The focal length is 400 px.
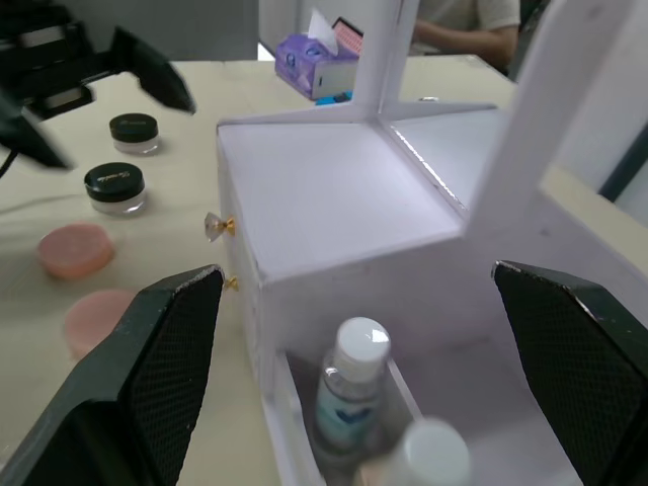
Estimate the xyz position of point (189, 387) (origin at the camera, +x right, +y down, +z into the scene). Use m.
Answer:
(-0.026, 0.029, 0.077)

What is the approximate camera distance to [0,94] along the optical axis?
182 mm

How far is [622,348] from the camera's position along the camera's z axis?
6.2 centimetres

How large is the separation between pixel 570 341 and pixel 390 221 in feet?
0.535

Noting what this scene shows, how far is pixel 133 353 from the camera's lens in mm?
61

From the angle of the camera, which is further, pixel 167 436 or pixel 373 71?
pixel 373 71

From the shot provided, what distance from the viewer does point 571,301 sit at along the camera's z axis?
0.240 ft

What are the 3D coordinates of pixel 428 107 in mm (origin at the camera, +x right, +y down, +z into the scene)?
(90, -116, 352)

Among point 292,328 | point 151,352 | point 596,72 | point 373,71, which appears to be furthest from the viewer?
point 373,71

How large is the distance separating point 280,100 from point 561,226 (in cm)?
48.8

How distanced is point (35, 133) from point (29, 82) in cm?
6.4

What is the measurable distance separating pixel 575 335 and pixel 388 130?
265 mm

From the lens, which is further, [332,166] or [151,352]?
[332,166]

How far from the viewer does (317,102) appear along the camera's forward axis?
0.614m

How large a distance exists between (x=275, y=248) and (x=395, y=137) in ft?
0.501

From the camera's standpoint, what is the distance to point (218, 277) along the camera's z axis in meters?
0.101

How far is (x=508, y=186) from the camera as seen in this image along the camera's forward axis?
0.643 ft

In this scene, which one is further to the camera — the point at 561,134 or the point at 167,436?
the point at 561,134

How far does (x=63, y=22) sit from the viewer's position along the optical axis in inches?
8.53

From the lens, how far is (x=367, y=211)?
238mm

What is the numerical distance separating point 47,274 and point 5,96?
0.187 meters

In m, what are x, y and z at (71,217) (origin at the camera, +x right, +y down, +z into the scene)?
(-0.243, -0.021, 0.376)

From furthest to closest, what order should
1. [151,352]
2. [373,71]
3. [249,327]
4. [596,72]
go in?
[373,71] > [249,327] > [596,72] > [151,352]
